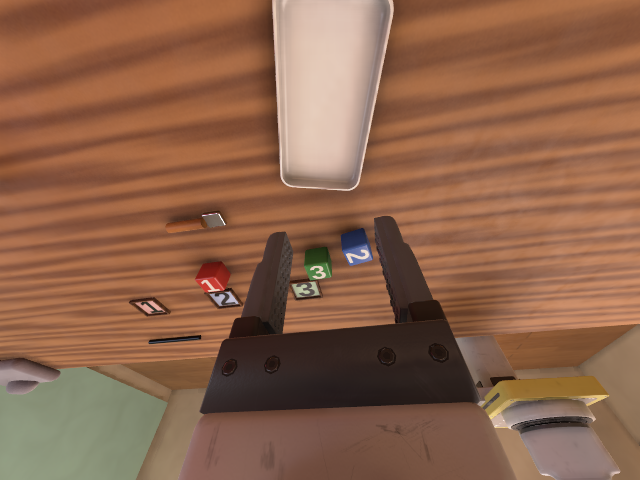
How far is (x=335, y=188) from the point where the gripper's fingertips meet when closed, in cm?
17.8

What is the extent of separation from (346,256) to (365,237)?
0.134ft

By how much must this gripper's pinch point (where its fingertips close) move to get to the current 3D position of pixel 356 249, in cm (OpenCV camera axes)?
(4.8, 1.7, 21.0)

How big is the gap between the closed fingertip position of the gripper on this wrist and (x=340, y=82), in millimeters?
190

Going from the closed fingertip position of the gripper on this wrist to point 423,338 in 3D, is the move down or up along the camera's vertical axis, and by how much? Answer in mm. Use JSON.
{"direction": "down", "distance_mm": 29}

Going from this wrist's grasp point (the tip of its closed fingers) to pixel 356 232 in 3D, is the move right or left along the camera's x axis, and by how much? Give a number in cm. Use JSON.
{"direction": "right", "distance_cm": 5.1}

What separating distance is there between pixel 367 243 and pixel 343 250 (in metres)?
0.037

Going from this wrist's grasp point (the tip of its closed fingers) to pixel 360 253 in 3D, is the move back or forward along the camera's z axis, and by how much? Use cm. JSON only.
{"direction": "forward", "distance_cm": 21.5}

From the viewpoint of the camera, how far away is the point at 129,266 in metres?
0.429

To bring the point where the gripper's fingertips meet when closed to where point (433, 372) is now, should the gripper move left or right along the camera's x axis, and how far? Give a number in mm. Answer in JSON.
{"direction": "right", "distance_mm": 21}

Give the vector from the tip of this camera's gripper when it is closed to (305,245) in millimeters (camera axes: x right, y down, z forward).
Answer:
(-31, 12, 260)

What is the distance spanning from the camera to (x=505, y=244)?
15.17 inches

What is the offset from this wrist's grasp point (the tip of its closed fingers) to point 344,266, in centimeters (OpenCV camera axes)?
(3.9, 5.2, 29.5)

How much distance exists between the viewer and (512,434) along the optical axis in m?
2.585

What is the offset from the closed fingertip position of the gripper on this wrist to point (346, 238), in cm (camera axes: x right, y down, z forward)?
(3.5, 0.0, 22.7)

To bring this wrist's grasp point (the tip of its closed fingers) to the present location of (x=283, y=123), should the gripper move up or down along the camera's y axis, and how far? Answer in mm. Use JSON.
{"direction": "up", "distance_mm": 129}

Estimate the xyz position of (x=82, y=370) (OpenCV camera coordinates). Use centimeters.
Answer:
(-259.1, 142.4, 248.9)

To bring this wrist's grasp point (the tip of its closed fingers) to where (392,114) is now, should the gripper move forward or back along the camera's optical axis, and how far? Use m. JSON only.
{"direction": "forward", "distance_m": 0.126}

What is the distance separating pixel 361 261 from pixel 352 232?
1.88 inches

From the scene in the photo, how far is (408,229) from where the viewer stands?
0.365 m
